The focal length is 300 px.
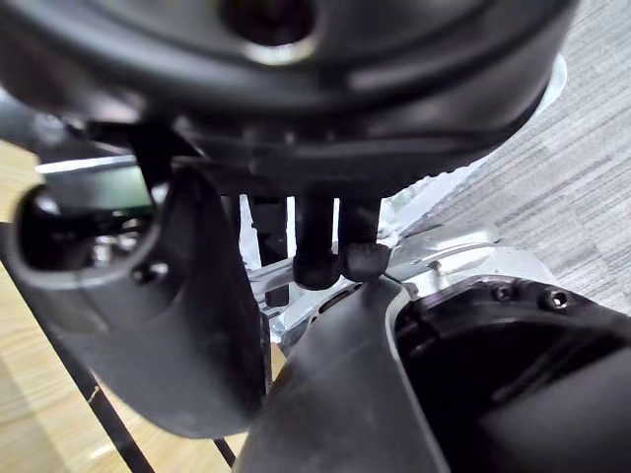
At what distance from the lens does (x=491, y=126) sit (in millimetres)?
61

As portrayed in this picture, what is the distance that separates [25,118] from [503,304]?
0.14m

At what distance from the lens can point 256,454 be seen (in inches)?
2.97

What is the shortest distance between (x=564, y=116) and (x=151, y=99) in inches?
30.83

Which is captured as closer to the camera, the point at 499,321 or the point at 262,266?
the point at 499,321

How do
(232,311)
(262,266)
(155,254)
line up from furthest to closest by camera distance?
(262,266) → (232,311) → (155,254)

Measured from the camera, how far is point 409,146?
60 millimetres

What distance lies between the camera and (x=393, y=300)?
10.2 centimetres

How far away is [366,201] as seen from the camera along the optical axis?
0.335 feet

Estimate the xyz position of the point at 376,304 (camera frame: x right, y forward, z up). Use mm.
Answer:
(18, 97, -20)

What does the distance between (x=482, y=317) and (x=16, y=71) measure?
0.14 meters

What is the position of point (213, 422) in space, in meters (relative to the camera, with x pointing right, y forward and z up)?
(-0.032, 0.089, -0.054)

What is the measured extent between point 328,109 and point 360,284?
0.09m

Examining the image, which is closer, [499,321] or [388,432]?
[388,432]

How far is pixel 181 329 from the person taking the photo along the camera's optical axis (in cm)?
6.5

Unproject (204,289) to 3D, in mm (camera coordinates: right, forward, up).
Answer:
(-26, 67, -10)

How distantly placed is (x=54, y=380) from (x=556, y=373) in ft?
1.11

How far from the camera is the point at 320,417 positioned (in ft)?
0.24

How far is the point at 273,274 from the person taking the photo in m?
0.13

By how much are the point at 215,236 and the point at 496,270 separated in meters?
0.20

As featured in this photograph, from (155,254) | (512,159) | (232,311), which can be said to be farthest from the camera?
(512,159)

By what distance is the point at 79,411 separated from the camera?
0.803 feet

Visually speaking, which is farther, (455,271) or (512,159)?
(512,159)
